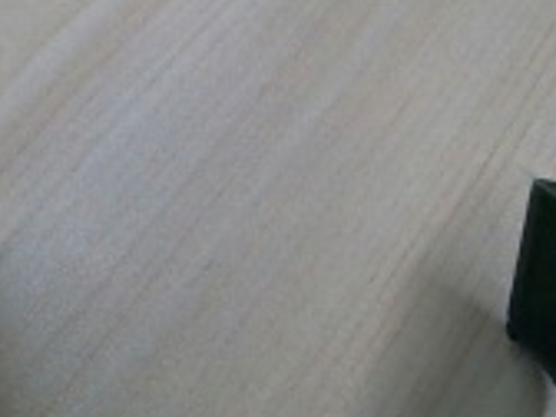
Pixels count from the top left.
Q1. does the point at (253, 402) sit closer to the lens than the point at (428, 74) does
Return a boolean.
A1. True

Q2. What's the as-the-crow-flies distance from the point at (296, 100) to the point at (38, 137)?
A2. About 0.04 meters

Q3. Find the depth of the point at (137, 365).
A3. About 0.10 meters

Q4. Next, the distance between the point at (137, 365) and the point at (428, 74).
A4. About 0.07 meters

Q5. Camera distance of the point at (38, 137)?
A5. About 0.11 meters

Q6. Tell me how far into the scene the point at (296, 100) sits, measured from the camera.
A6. About 0.12 meters

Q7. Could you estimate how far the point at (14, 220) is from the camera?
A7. About 0.11 meters

